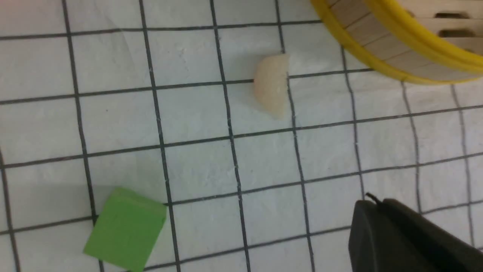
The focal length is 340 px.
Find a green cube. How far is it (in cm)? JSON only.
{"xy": [131, 219], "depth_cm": 19.8}
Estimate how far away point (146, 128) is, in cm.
23.4
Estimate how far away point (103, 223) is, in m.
0.195
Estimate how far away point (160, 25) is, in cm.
23.9
